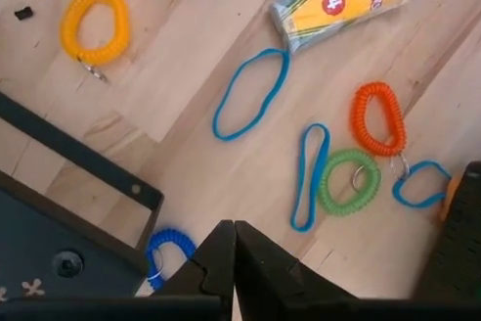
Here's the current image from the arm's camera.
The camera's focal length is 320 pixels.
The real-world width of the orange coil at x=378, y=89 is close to 38 millimetres.
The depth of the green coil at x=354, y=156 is 240 millimetres.
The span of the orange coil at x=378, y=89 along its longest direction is 56 millimetres.
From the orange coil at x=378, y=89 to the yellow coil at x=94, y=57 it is 205 millimetres.
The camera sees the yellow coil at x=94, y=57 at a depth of 213 millimetres.
